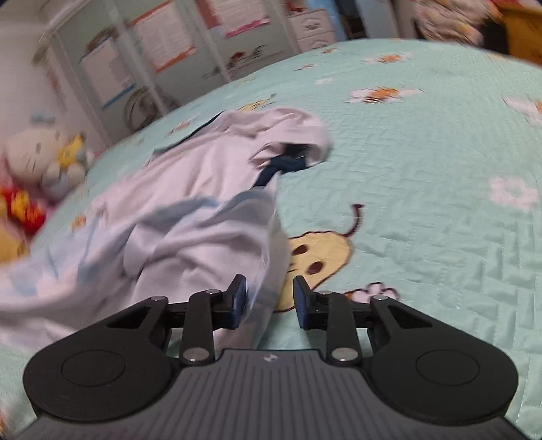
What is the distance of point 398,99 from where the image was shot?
1.154 ft

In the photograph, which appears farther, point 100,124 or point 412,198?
point 100,124

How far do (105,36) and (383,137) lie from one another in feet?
8.586

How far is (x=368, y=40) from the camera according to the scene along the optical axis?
101.1 centimetres

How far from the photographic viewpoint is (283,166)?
29.7 centimetres

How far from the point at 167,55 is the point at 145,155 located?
1.730m

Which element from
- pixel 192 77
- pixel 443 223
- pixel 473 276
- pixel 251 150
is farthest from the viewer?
pixel 192 77

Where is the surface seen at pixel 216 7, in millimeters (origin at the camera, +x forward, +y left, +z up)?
(1562, 490, 1856)

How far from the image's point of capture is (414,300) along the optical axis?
13.1 centimetres

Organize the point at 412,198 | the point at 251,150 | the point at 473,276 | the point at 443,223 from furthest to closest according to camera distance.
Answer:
the point at 251,150, the point at 412,198, the point at 443,223, the point at 473,276

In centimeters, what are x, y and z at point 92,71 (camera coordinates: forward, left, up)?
(163.3, 172.1, 143.3)

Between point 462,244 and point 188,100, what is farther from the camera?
point 188,100

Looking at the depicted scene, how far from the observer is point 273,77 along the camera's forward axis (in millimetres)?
876

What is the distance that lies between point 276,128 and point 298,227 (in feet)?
0.554

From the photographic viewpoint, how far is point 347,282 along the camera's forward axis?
161mm

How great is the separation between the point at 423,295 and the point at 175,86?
8.030 feet

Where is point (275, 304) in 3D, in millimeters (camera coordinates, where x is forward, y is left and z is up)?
(142, -2, -49)

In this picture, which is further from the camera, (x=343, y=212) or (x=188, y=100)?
(x=188, y=100)

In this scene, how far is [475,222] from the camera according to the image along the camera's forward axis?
0.477ft

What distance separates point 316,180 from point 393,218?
10.0cm

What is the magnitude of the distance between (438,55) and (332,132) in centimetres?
57.8

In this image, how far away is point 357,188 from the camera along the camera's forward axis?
22.7 centimetres

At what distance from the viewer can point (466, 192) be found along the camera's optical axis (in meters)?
0.168
